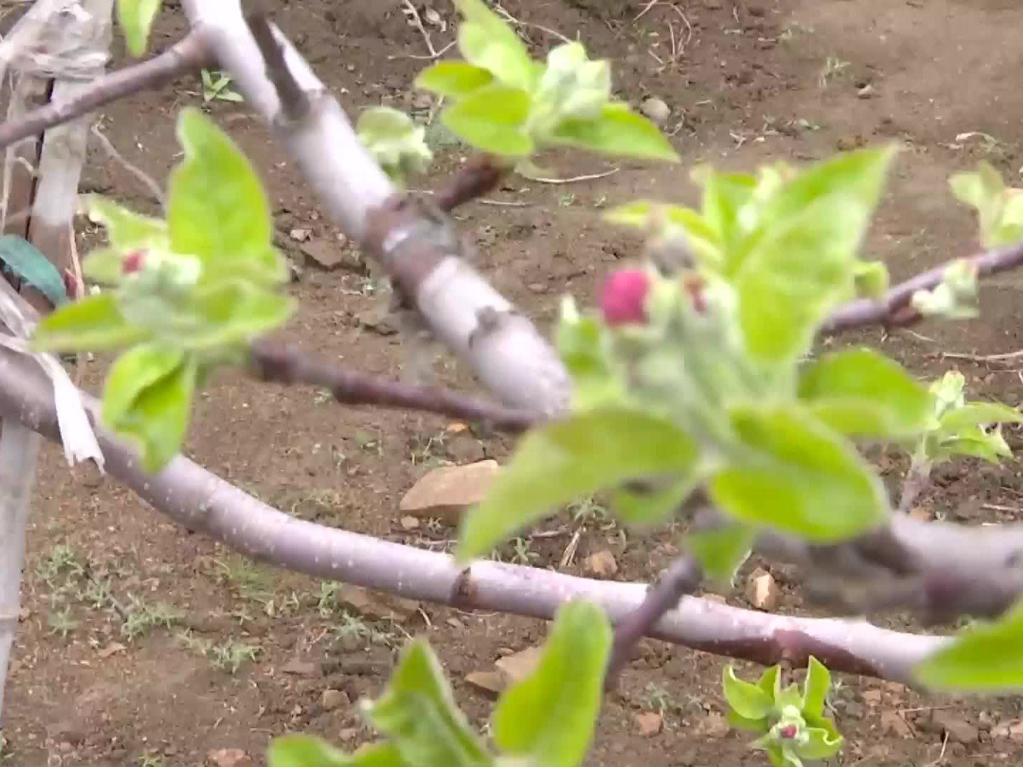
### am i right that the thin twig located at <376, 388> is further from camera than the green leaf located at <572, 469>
yes

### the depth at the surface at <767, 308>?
It's 329 mm away.

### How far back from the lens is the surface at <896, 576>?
Looks like 362 mm.

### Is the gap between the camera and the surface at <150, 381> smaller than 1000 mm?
yes

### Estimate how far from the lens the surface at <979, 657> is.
The surface at <979, 657> sits about 326 mm away.

